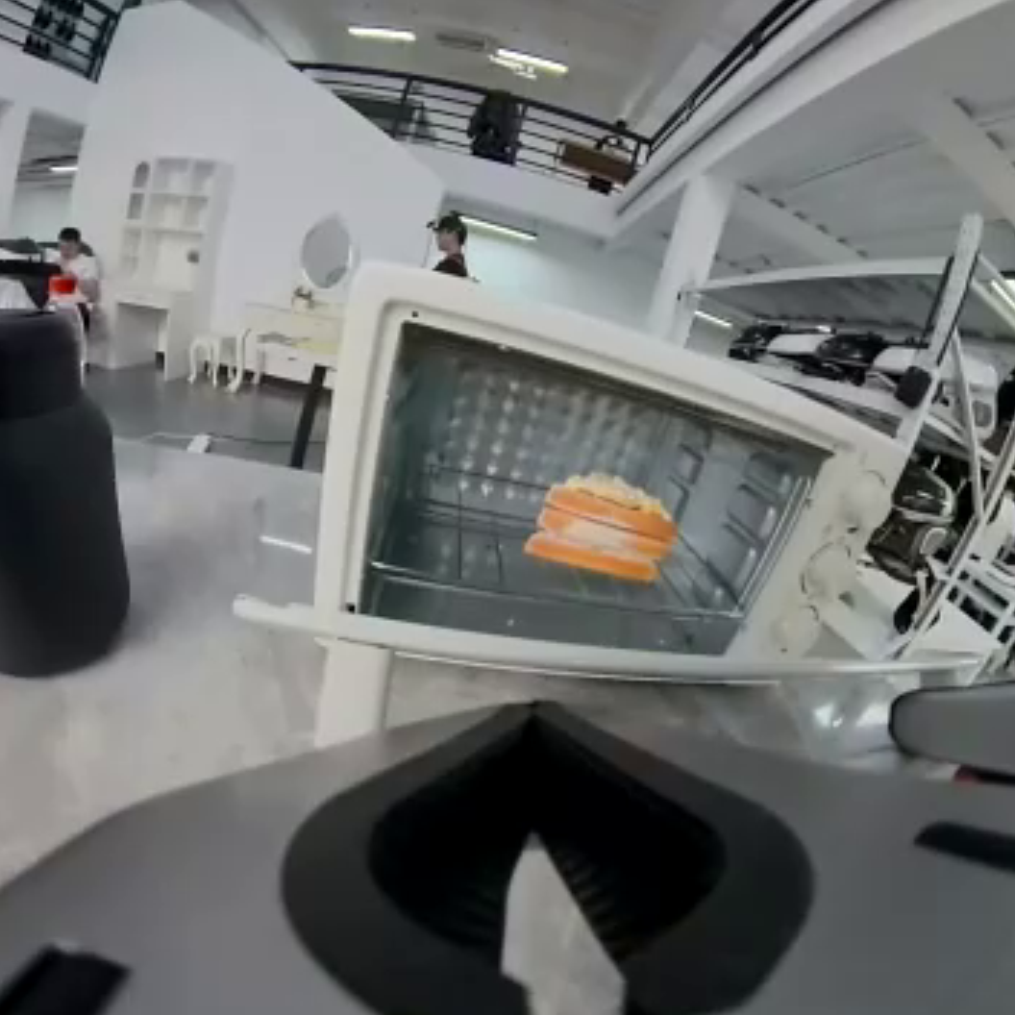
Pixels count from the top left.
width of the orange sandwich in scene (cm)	8
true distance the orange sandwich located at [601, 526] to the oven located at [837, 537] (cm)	19
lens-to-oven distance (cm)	30
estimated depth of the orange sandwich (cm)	33
